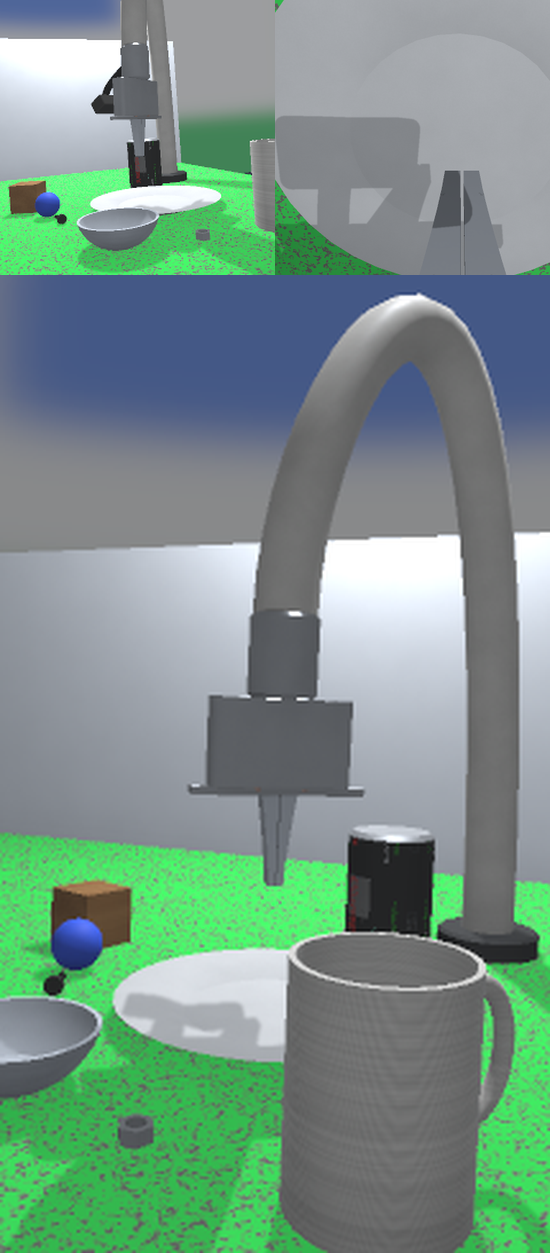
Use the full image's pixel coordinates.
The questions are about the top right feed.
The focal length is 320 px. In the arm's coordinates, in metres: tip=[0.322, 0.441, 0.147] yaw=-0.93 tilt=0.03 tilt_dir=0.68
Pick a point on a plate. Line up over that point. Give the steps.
Plate: at (456, 95)
Where the gripper would land: (461, 99)
Offset right in the image ~ -0.002 m
Offset up in the image ~ 0.003 m
Image right, in the arm's axes = (cos(yaw), sin(yaw)) = (cos(-0.93), sin(-0.93)) = (0.598, -0.802)
Image up, in the arm's axes = (-sin(yaw), cos(yaw)) = (0.802, 0.598)
Move = offset right * image right + offset up * image up = -0.002 * (0.598, -0.802) + 0.003 * (0.802, 0.598) = (0.001, 0.003) m
New position = tip + move = (0.322, 0.441) + (0.001, 0.003) = (0.323, 0.444) m
Distance to move = sqrt(0.001**2 + 0.003**2) = 0.003 m
Lined up already (within 0.02 m)? 0.003 < 0.02, so yes
